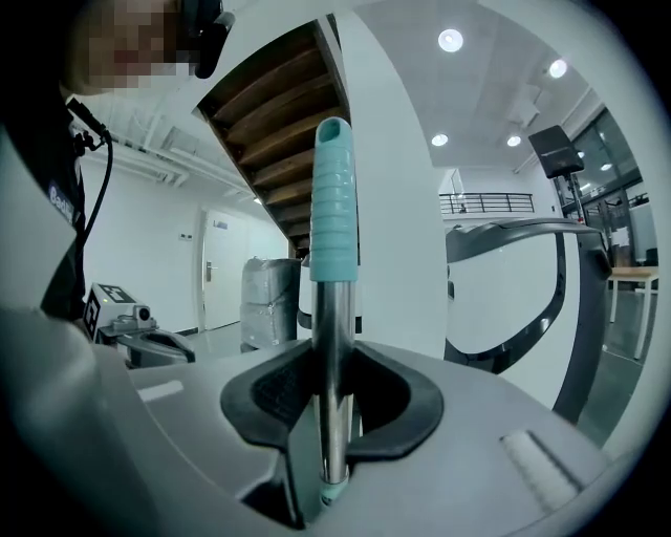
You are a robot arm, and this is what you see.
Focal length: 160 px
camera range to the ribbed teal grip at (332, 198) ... 0.08 m.
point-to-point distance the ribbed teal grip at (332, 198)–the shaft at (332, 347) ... 0.08 m.
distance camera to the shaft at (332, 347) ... 0.08 m.
